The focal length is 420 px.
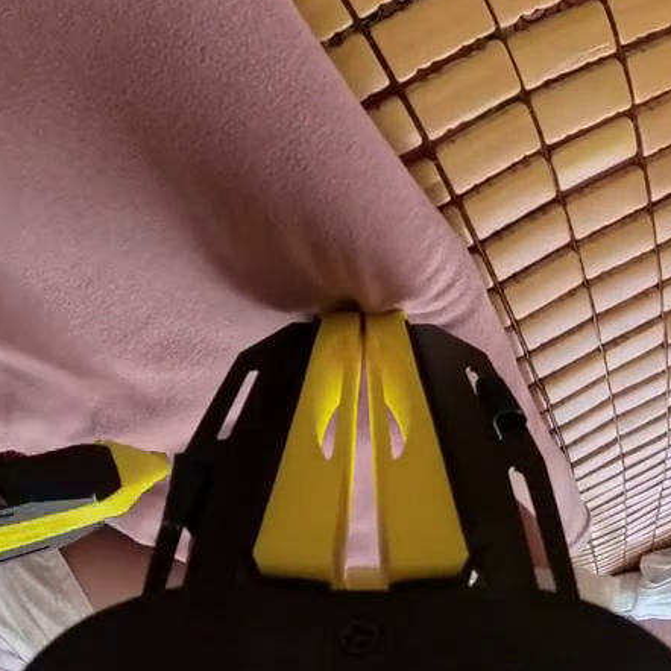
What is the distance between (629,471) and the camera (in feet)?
0.979

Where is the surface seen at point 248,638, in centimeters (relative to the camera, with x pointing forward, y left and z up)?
(4.7, 1.2, -3.9)

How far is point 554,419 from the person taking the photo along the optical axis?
0.807 ft

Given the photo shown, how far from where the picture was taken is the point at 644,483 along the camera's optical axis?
0.316m

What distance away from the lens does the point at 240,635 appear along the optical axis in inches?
1.86

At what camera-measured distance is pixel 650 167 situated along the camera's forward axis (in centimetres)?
14.2

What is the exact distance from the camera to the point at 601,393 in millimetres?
233

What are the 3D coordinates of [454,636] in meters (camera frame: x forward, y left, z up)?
(0.046, -0.014, -0.039)

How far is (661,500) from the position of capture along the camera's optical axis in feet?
1.132

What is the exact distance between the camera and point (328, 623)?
0.048m

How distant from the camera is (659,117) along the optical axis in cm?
12.6

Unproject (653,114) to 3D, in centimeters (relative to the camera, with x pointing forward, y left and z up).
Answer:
(12.5, -12.7, 8.7)
